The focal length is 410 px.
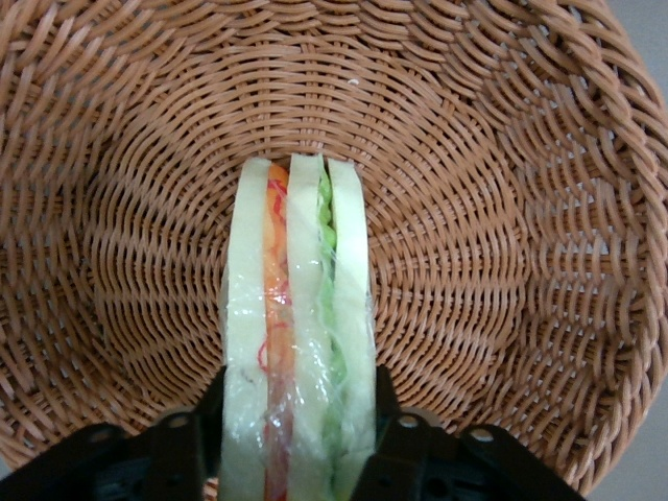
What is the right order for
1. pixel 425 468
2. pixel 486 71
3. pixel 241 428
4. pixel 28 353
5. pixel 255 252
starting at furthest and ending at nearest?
pixel 28 353 → pixel 486 71 → pixel 255 252 → pixel 241 428 → pixel 425 468

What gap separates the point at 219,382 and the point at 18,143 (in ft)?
0.413

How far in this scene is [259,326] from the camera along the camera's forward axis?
127 millimetres

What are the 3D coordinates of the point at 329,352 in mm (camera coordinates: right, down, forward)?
(-2, 30, 128)

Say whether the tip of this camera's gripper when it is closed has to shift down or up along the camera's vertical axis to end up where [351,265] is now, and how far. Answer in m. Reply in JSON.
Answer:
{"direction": "up", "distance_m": 0.049}

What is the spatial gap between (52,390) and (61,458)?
0.113 metres

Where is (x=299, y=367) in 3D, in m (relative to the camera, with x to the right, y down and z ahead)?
(-0.012, 0.034, 0.124)

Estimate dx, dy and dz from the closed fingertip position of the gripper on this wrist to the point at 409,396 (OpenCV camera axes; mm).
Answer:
(50, 20, 44)

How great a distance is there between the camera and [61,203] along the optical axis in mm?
187

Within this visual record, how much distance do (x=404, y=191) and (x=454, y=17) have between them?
7.0 centimetres

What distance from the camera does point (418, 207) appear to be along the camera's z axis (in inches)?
7.29

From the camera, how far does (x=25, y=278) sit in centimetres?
18.2

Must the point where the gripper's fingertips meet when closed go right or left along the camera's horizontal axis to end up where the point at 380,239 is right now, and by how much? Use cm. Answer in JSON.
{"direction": "right", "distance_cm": 3.2}

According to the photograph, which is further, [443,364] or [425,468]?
[443,364]

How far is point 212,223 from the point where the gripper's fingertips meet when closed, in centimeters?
8.7

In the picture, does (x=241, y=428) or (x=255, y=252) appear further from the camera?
(x=255, y=252)

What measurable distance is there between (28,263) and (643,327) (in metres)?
0.257

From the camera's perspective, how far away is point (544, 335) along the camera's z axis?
18.8cm

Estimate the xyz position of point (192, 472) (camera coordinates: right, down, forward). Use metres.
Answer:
(-0.032, 0.047, 0.088)

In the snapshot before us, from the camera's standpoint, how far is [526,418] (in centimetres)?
18.8

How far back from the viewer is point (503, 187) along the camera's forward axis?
0.183 meters

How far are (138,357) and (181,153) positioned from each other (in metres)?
0.108

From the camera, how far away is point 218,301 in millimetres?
198

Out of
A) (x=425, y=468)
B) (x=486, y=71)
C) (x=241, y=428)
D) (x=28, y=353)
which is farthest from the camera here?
(x=28, y=353)

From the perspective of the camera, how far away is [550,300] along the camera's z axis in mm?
185

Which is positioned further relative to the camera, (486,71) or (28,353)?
(28,353)

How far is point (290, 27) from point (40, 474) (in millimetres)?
171
